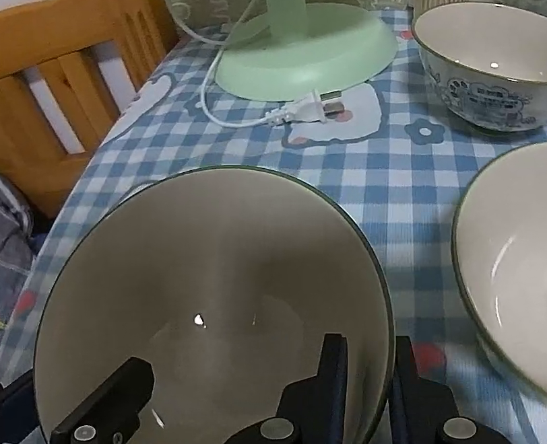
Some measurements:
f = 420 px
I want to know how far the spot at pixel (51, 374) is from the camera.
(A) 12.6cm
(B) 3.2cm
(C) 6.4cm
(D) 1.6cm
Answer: (A)
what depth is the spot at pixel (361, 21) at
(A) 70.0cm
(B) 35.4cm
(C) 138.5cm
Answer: (B)
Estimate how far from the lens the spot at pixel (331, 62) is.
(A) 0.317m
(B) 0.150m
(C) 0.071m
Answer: (A)
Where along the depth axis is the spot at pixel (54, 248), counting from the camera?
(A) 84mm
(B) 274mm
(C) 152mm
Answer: (B)
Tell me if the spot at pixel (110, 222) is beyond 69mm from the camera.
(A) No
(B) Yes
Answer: (B)
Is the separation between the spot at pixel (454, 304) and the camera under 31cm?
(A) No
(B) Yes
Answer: (B)
